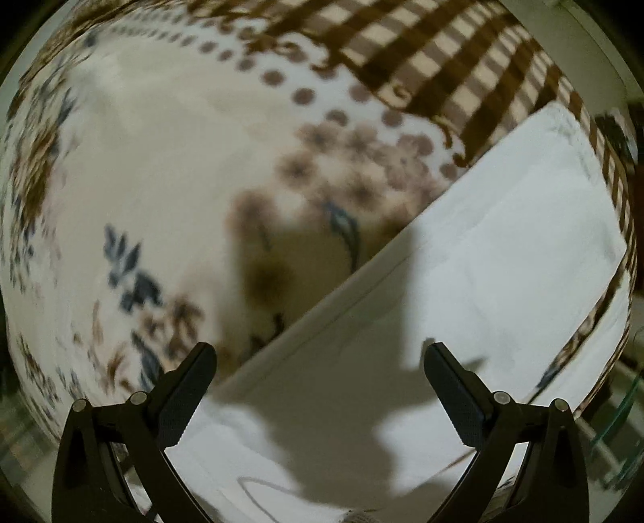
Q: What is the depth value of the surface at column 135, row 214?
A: 13cm
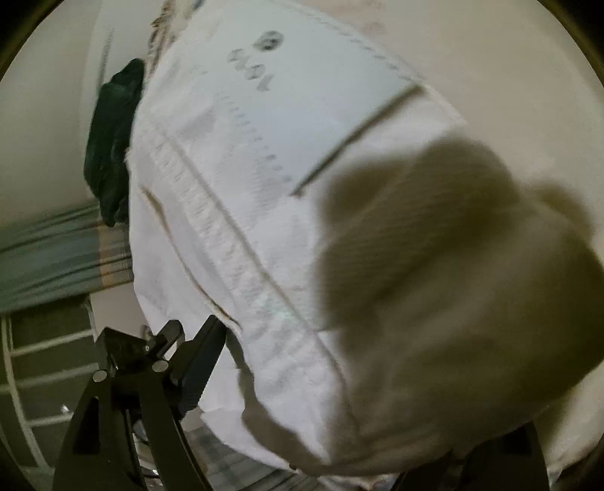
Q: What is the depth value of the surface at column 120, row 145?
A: 92cm
